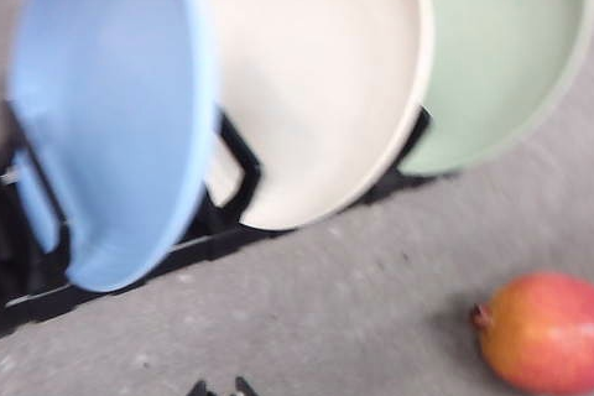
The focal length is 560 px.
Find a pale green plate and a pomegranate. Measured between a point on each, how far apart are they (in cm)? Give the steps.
Pale green plate: at (515, 25), depth ≈ 40.8 cm
Pomegranate: at (540, 326), depth ≈ 33.8 cm
Offset in the image plane ≈ 21.0 cm
Depth offset = 40.8 - 33.8 = 7.0 cm
Total distance = √(offset in the image plane² + depth offset²) = √(21.0² + 7.0²) = 22.1 cm
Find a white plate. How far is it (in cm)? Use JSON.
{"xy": [327, 46], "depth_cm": 36.4}
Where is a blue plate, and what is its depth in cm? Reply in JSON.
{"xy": [113, 81], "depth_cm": 34.1}
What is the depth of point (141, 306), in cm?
37.0
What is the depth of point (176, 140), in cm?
27.7
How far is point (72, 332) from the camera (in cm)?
35.1
